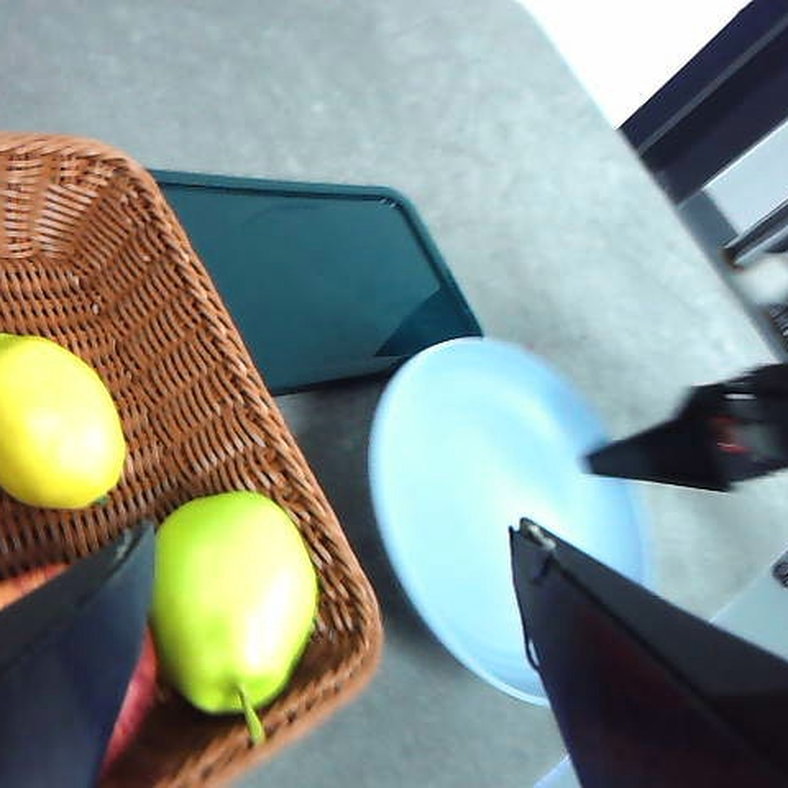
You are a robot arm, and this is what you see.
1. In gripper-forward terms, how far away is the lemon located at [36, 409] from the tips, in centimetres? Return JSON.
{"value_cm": 15.5}
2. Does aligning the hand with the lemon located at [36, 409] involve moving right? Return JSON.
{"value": false}
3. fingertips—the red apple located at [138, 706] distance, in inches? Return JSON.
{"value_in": 6.6}
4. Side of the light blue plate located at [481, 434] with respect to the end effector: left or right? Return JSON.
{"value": "right"}
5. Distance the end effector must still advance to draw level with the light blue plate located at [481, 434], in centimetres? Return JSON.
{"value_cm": 33.5}
